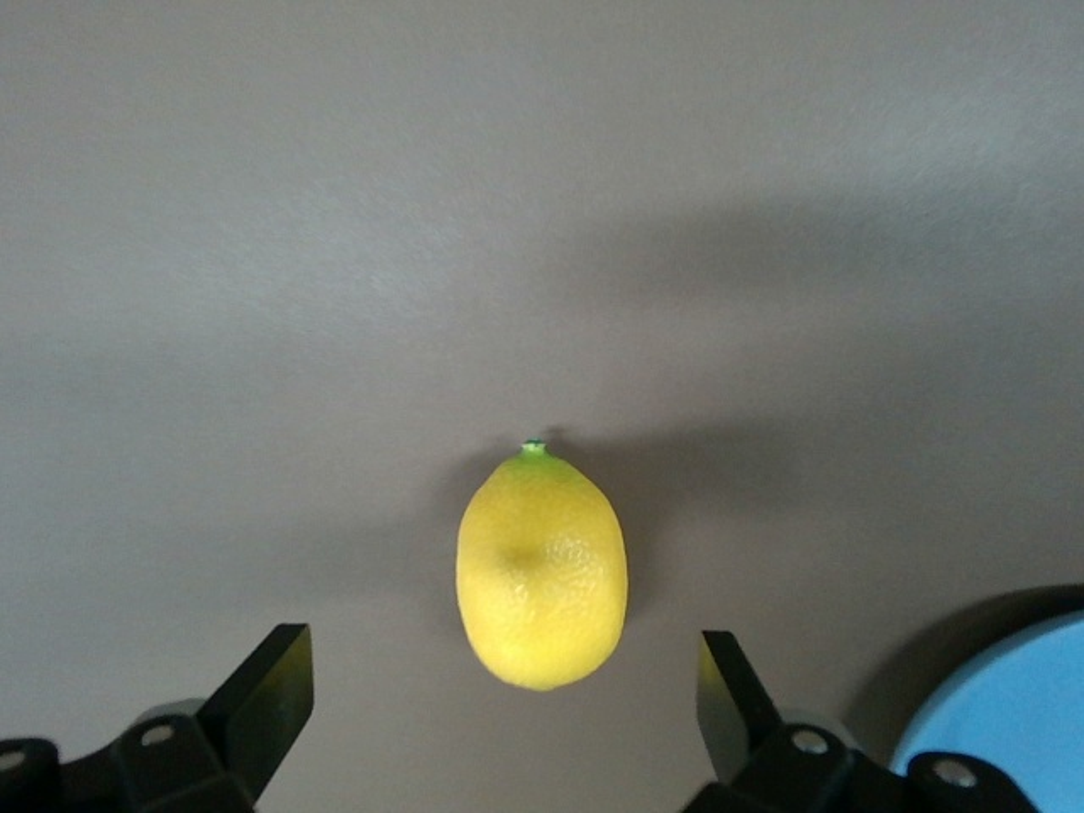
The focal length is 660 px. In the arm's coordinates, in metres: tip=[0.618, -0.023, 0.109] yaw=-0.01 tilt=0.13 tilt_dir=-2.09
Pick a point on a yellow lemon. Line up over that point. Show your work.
Yellow lemon: pixel (539, 563)
Going straight down, the gripper lands at: (525, 571)
Gap right in the image ≈ 0.004 m
Gap up in the image ≈ 0.003 m
Image right, in the arm's axes = (cos(yaw), sin(yaw)) = (cos(-0.01), sin(-0.01)) = (1.000, -0.010)
Image up, in the arm's axes = (-sin(yaw), cos(yaw)) = (0.010, 1.000)
Move = gap right × image right + gap up × image up = 0.004 × (1.000, -0.010) + 0.003 × (0.010, 1.000) = (0.004, 0.003) m
New position = tip + move = (0.618, -0.023) + (0.004, 0.003) = (0.622, -0.020) m
Distance to move = √(0.004² + 0.003²) = 0.005 m
Lined up to begin with (within 0.02 m)? 0.005 < 0.02, so yes
